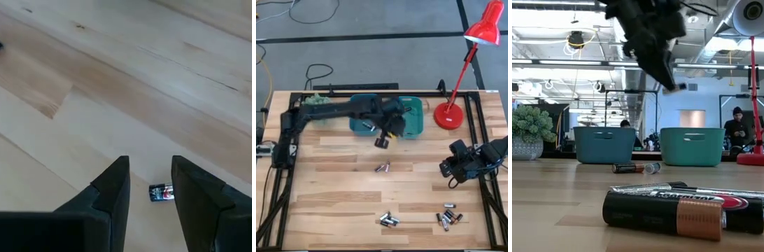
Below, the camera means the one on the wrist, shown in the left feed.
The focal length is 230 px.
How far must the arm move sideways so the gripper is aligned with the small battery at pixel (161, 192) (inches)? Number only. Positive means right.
0.7
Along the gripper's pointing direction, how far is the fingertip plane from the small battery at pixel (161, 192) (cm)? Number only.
6.4
